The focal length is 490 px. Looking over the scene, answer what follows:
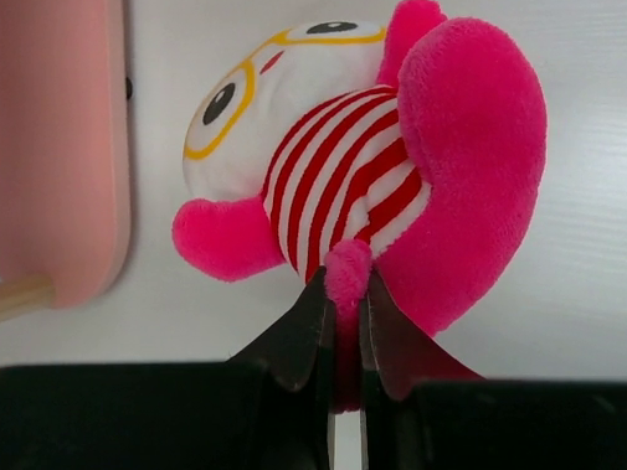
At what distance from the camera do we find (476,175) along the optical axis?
0.128 metres

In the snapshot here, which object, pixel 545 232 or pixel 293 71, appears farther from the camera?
pixel 545 232

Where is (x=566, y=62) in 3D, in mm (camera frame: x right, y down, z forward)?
(136, -93, 248)

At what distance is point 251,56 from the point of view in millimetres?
219

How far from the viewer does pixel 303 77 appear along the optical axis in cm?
18.9

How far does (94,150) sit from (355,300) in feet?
1.060

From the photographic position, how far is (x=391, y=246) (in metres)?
0.138

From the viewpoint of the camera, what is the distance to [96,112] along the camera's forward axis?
364mm

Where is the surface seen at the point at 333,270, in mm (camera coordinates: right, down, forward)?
(5, 9, 128)

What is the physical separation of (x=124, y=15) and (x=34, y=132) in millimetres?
119

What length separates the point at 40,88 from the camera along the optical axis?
38.3cm

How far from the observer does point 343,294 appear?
11.7cm

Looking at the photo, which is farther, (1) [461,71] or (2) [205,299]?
(2) [205,299]

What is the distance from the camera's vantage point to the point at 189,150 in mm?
219

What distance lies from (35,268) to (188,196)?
0.163 m

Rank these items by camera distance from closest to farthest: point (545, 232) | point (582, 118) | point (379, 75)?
point (379, 75) → point (582, 118) → point (545, 232)

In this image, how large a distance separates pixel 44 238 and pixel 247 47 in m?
0.239

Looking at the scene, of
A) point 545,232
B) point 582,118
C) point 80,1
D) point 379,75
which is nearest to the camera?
point 379,75

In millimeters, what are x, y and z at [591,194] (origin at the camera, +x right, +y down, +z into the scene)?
(154, -23, 256)

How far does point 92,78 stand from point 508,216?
1.088ft

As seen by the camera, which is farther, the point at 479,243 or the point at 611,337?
the point at 611,337

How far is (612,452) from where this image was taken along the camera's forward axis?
3.0cm
